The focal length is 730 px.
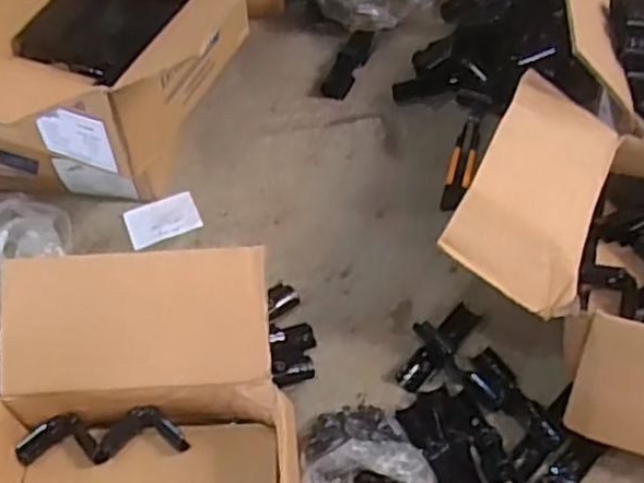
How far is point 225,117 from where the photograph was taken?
1.14m

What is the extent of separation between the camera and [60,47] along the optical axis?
3.414 ft

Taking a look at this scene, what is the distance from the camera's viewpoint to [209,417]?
2.589 feet

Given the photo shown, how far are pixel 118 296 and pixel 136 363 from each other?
0.227 ft

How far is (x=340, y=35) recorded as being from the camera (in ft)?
4.09

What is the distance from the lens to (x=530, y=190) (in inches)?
31.34

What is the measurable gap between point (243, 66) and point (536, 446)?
0.78 m

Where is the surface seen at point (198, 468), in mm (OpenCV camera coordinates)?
(-126, 231, 741)

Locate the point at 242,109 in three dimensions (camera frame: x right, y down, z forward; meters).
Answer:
(-0.126, -0.208, 1.153)

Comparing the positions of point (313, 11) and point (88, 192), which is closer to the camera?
point (88, 192)

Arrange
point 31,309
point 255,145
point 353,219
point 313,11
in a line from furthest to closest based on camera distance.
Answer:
point 313,11 > point 255,145 > point 353,219 > point 31,309

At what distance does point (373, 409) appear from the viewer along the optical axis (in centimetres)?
80.3

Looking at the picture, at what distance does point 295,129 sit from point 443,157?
0.23 meters

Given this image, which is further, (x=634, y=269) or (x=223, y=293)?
(x=634, y=269)

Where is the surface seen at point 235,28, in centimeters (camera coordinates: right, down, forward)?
(-11.9, -29.4, 100.7)

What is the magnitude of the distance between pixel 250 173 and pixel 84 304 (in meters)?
0.39

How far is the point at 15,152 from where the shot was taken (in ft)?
3.20

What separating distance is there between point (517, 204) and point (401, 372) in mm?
231

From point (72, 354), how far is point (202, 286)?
5.72 inches

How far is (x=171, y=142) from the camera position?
0.98 metres

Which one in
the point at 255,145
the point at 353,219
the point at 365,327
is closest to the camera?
the point at 365,327

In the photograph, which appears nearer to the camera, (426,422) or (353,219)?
(426,422)

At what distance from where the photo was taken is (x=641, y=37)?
93.0cm
